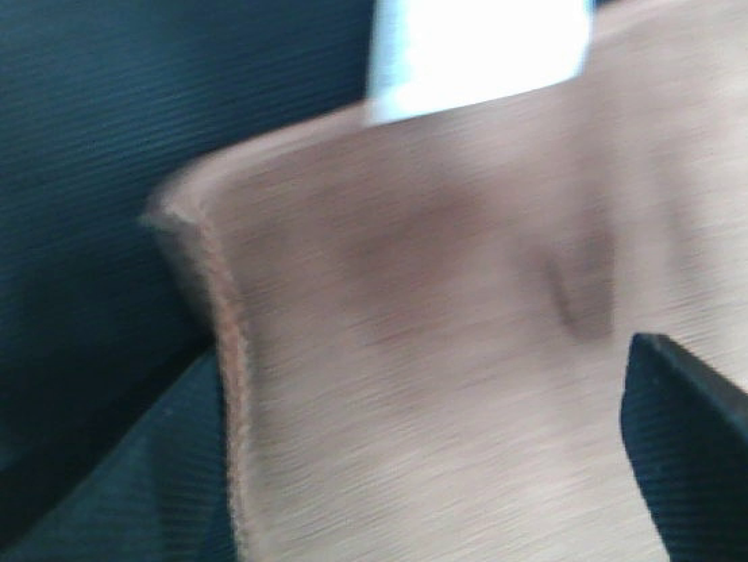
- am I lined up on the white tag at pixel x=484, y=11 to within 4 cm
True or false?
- False
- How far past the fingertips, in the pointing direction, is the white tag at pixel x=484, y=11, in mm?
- 27 mm
